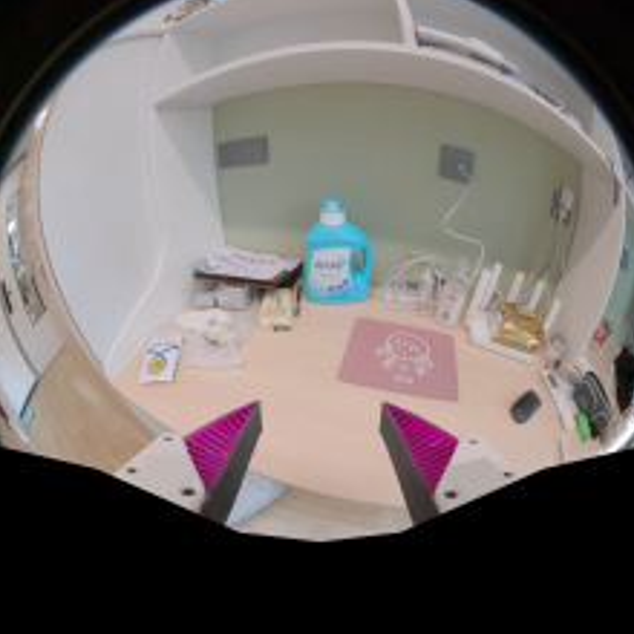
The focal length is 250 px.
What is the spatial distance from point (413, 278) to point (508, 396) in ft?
1.416

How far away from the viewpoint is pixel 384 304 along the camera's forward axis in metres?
0.694

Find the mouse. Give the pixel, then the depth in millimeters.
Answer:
(525, 404), 375 millimeters

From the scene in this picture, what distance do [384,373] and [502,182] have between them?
58.4 cm

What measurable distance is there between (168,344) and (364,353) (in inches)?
18.59

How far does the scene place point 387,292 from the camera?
69.4 cm

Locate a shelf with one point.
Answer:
[315,64]

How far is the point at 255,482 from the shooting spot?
2.591 feet

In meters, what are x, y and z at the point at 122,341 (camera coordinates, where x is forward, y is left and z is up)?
(0.481, 0.481, -0.063)

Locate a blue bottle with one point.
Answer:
[338, 257]

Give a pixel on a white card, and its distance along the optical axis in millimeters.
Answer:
[162, 358], 507 millimeters

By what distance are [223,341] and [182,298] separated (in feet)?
0.878

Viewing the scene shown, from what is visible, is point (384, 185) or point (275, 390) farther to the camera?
point (384, 185)

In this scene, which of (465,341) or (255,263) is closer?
(465,341)

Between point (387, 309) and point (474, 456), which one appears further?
point (387, 309)

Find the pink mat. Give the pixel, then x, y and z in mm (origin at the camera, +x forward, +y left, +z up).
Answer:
(402,355), at (540, -190, -88)

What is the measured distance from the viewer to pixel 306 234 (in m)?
0.601

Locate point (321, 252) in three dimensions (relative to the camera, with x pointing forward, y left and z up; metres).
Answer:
(0.602, -0.010, 0.158)

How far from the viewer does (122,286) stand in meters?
0.463

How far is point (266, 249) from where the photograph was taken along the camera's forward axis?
797mm

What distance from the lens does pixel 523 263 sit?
54.7 centimetres

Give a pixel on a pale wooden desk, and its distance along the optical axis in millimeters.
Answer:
[286, 425], 417 millimeters

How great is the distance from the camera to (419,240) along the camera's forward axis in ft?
2.079
